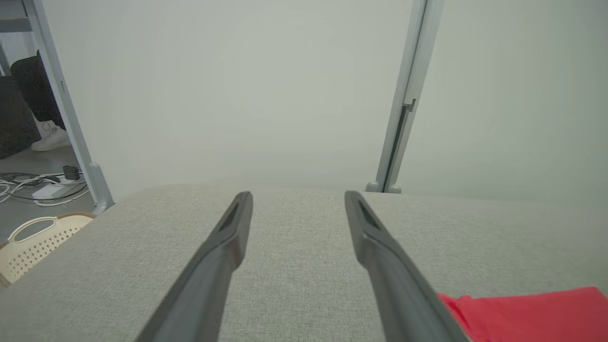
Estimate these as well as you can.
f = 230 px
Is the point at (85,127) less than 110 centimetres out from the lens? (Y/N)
Y.
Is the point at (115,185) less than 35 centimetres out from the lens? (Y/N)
N.
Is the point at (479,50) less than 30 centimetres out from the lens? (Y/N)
N.
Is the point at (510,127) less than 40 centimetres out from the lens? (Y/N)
N.
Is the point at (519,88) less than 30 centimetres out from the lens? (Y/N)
N.
